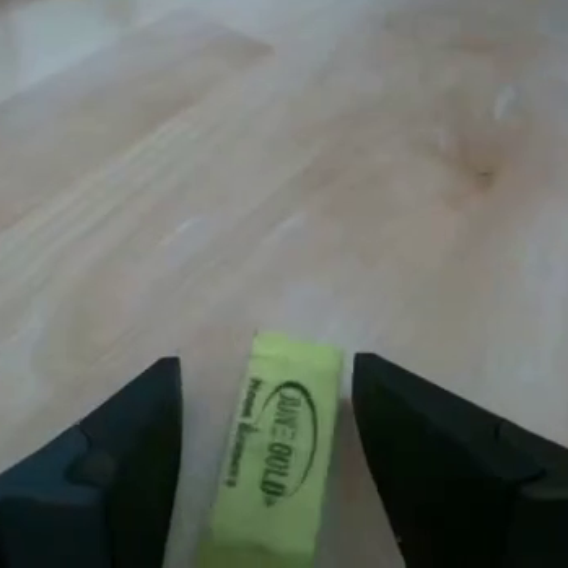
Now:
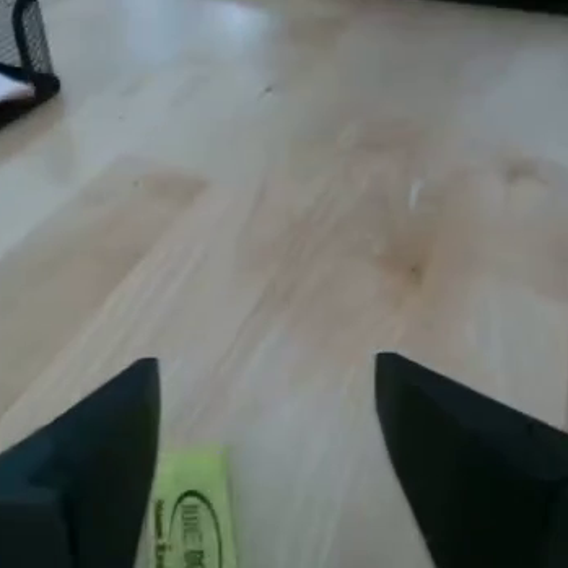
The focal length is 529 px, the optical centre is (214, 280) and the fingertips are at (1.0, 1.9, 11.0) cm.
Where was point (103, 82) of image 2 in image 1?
out of view
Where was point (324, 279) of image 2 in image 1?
[377, 166]
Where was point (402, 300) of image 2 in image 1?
[463, 203]
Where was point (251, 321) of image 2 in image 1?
[282, 195]
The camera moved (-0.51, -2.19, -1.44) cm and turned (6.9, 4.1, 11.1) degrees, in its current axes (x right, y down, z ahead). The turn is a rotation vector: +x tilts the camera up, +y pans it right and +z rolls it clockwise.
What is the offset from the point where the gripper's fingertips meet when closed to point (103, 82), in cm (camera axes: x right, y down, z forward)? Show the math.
Same point in image 1: out of view, so can't triangulate
Depth ~ 28.9 cm
Right of the camera = (x - centre x) * depth / focal length = (103 - 214) * 28.9 / 529 = -6.1 cm
Down from the camera = (y - centre y) * depth / focal length = (82 - 280) * 28.9 / 529 = -10.8 cm
From the fingertips = (right, down, depth) - fingertips = (-6.1, -10.8, 28.9) - (1.0, 1.9, 11.0) = (-7.1, -12.7, 17.9) cm
Is that point where the fingertips would close? no
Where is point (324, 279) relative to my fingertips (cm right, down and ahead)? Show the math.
Same point in image 1: (377, 166)
Lens distortion: small
Corrected for the turn = (377, 166) rotated by (-6.9, -4.1, -11.1) degrees = (316, 208)
Shift in y = 208 - 279 = -71 px
Pixels from centre = 208 - 280 = -72 px
Depth = (focal length * move down - pixels from centre * move ahead) / shift = (529 * (-2.19) - (-72) * (-1.44)) / (-71) = (-1158.51 - 103.68) / (-71) = -1262.19 / (-71) = 17.8 cm
Right of the camera = (x - centre x) * depth / focal length = (324 - 214) * 17.8 / 529 = 3.7 cm
Down from the camera = (y - centre y) * depth / focal length = (279 - 280) * 17.8 / 529 = 0.0 cm
From the fingertips = (right, down, depth) - fingertips = (3.7, 0.0, 17.8) - (1.0, 1.9, 11.0) = (2.7, -1.9, 6.8) cm
Is that point where the fingertips would close? no
